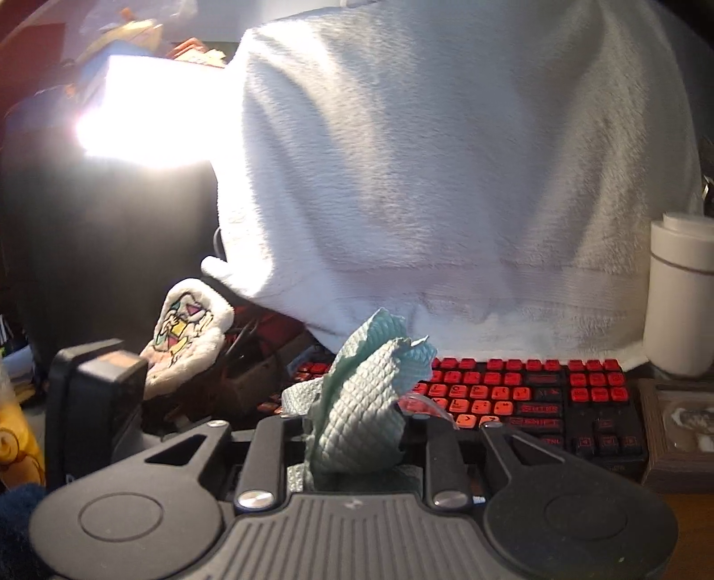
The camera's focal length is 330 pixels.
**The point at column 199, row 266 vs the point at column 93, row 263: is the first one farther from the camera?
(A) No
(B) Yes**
(B)

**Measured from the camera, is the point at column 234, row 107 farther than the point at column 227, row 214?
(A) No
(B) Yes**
(A)

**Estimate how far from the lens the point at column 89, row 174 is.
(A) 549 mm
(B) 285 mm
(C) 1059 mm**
(B)

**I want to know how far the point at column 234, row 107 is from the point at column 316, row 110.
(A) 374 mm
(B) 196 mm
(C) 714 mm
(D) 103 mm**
(D)

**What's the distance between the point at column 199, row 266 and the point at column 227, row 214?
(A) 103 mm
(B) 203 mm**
(A)

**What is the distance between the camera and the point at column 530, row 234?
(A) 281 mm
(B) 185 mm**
(A)

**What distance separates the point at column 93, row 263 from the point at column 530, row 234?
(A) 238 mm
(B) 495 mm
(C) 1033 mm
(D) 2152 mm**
(B)

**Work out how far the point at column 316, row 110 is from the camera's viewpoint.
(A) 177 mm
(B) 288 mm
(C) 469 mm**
(B)

